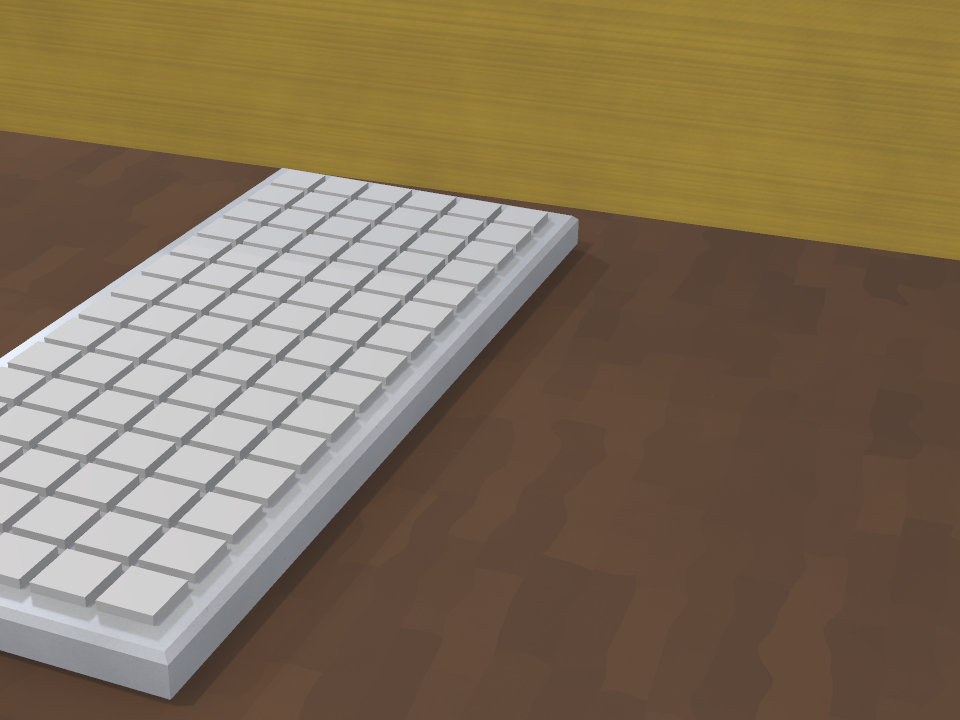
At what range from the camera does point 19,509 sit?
423 millimetres

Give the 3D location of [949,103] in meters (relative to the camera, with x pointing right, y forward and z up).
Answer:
(0.246, 0.843, 0.134)

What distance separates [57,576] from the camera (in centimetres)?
39.6

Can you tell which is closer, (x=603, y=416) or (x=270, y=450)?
(x=270, y=450)

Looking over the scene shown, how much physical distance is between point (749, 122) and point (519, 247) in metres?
0.329

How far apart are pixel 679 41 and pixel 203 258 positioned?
1.278 feet

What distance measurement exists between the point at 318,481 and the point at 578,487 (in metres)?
0.078

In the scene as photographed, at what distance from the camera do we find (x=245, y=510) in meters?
0.424

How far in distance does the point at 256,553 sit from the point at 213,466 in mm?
41

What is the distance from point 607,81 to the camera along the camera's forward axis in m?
0.895

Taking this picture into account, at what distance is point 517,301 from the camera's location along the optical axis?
57.1 centimetres

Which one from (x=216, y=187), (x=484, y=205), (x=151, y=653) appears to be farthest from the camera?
(x=216, y=187)

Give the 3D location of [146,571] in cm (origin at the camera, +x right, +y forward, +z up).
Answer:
(-8.3, 39.9, -5.2)

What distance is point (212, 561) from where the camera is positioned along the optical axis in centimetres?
40.6

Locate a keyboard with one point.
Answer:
[235, 408]

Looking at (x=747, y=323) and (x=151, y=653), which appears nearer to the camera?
(x=151, y=653)

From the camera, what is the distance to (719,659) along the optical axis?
1.311 feet

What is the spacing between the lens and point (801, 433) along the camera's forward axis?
1.647 ft
